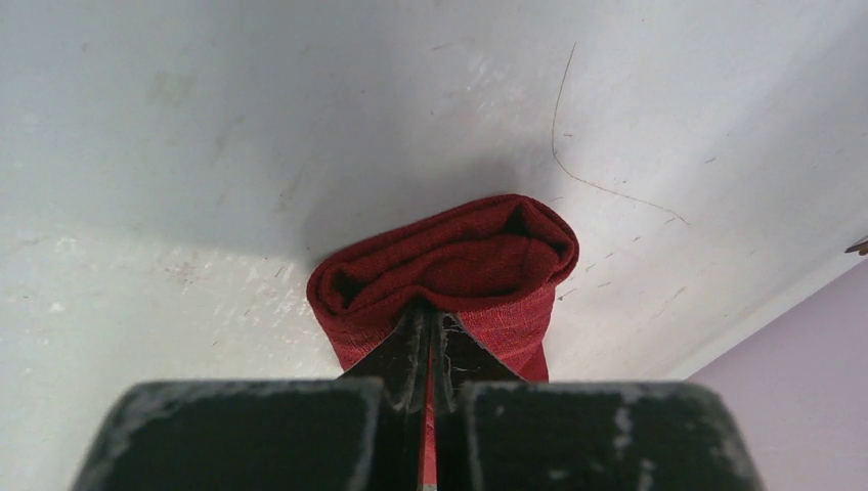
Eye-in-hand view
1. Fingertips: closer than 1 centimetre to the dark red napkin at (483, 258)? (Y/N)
N.
